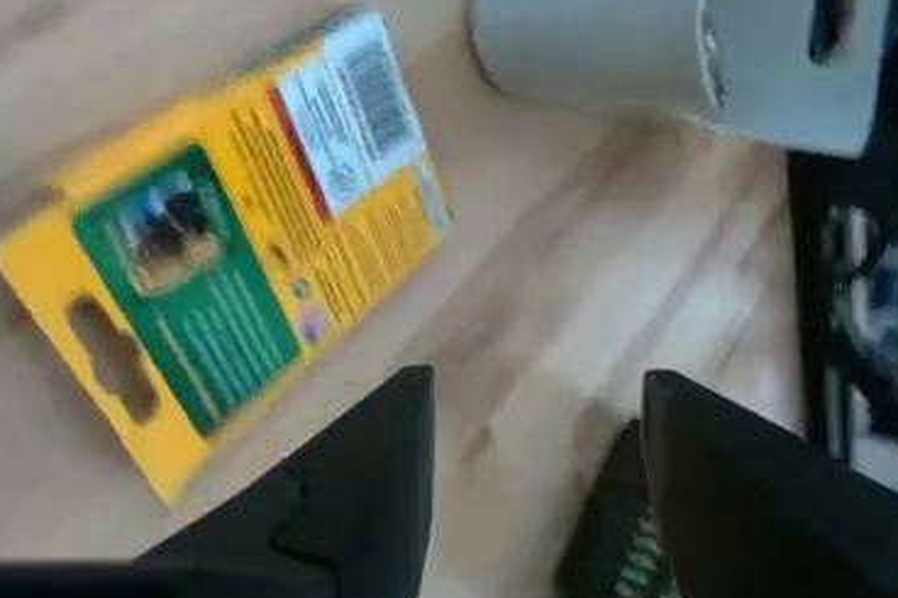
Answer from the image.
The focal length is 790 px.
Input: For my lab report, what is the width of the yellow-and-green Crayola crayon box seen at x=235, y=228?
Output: ~7.2cm
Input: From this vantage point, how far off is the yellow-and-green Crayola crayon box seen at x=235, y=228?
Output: ~18.2cm
